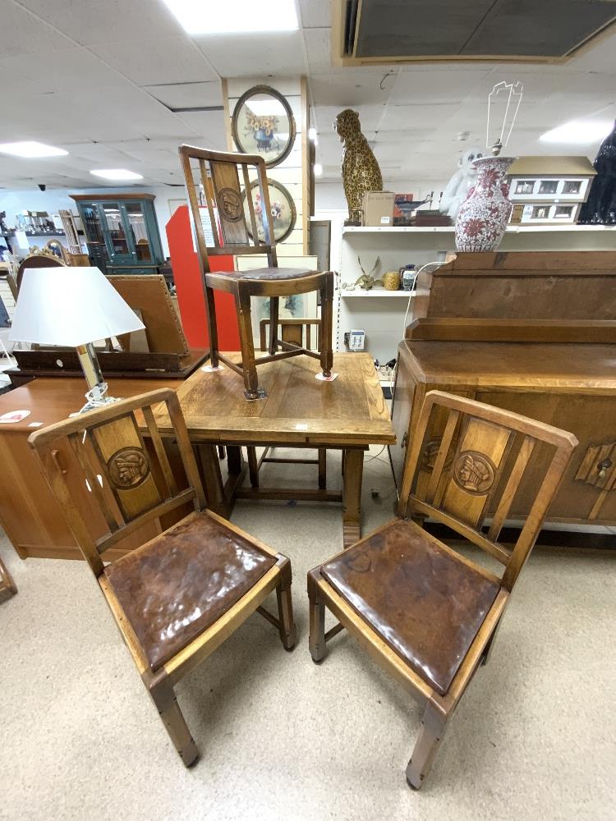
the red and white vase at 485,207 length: 0.33 m
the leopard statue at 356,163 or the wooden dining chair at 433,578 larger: the wooden dining chair
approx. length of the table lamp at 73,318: 0.44 m
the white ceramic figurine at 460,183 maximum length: 0.32 m
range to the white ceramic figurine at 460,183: 1.73 m
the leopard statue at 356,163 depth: 2.10 m
